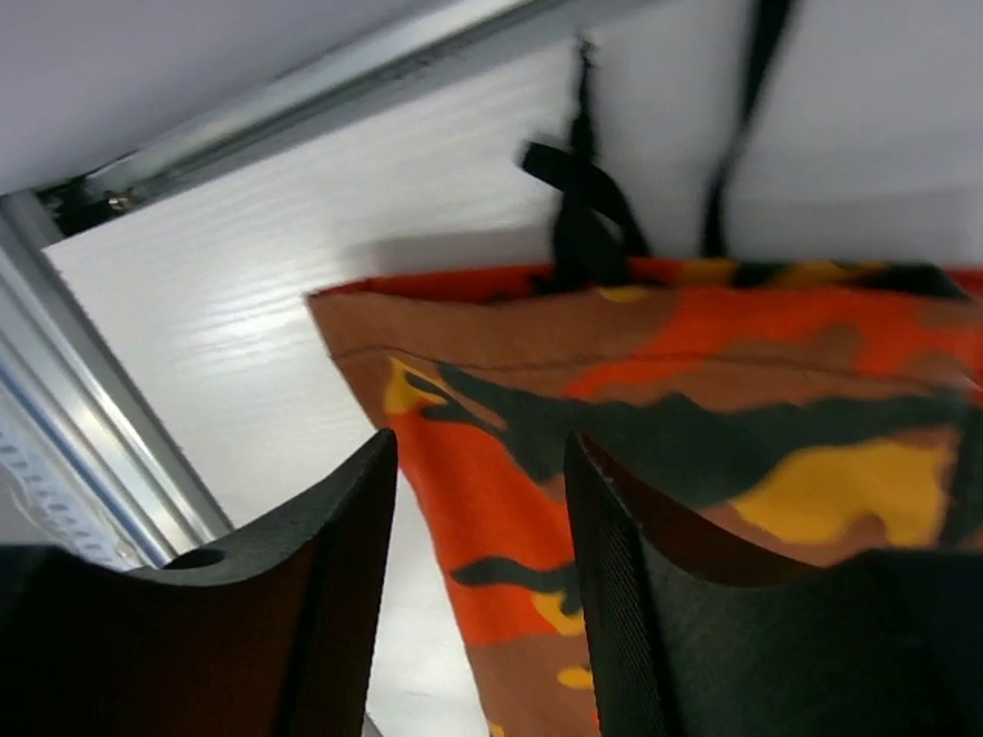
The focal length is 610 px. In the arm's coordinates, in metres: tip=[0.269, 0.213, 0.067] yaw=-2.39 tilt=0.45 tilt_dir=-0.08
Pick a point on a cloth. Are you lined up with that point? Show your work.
Cloth: at (722, 399)
Going straight down, the gripper lands at: (521, 367)
Gap right in the image ≈ 0.058 m
Gap up in the image ≈ 0.001 m
Image right, in the arm's axes = (cos(yaw), sin(yaw)) = (cos(-2.39), sin(-2.39)) = (-0.731, -0.683)
Image up, in the arm's axes = (-sin(yaw), cos(yaw)) = (0.683, -0.731)
Move = gap right × image right + gap up × image up = 0.058 × (-0.731, -0.683) + 0.001 × (0.683, -0.731) = (-0.042, -0.040) m
Target = tip + move = (0.269, 0.213) + (-0.042, -0.040) = (0.227, 0.173) m
Distance to move = √((-0.042)² + (-0.040)²) = 0.058 m
Lined up (within 0.02 m)? 0.058 ≥ 0.02, so no
